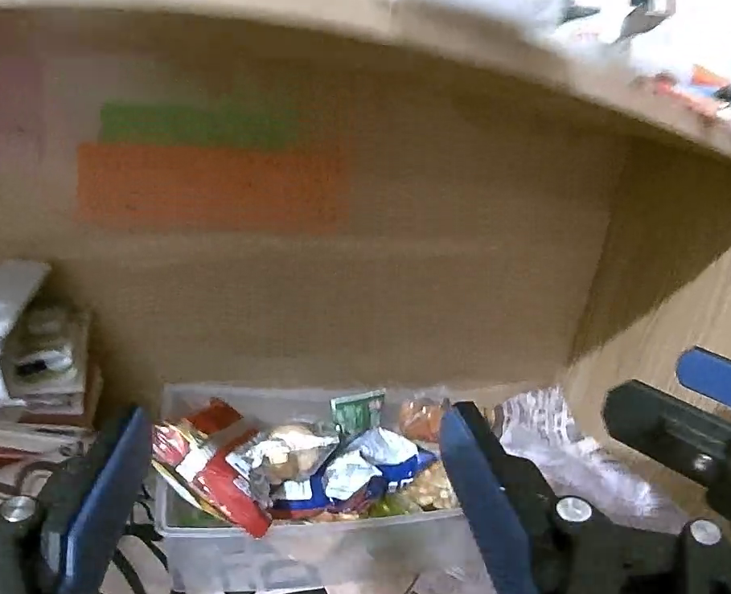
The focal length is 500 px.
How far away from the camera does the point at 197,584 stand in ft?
0.888

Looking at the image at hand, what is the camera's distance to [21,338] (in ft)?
0.852

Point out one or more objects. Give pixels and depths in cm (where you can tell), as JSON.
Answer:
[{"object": "red wrapper", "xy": [210, 470], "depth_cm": 25.6}, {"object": "clear plastic bin", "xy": [298, 538]}, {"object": "blue-and-silver packet", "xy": [363, 470], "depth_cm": 30.7}, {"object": "green packet", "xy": [356, 410], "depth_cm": 41.3}]

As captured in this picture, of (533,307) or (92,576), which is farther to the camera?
(533,307)

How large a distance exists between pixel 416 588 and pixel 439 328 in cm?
24.5

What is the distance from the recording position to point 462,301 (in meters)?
0.474

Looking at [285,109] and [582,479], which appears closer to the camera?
[285,109]

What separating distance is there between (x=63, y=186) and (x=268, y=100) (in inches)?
6.43

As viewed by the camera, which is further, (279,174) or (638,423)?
(279,174)

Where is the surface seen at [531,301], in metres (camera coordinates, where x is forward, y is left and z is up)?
(0.509, -0.178, -0.006)

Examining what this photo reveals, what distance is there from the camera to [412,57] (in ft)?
0.579

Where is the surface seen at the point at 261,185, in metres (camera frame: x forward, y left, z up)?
(0.358, 0.077, 0.084)

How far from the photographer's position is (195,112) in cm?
31.6

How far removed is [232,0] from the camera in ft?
0.385

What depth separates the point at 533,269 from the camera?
49.2cm

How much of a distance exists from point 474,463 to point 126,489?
73 mm

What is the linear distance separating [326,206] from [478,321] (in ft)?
0.671

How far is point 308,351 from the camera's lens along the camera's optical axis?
432 millimetres
